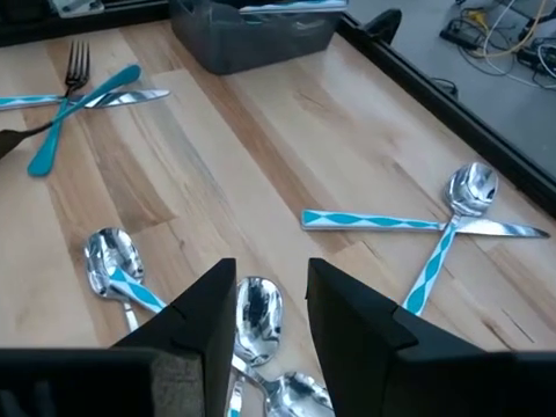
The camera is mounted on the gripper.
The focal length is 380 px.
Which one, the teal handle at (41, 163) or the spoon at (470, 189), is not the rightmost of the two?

the teal handle

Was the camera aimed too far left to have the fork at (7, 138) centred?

no

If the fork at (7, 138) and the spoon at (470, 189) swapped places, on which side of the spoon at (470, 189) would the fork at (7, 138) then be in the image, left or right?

right

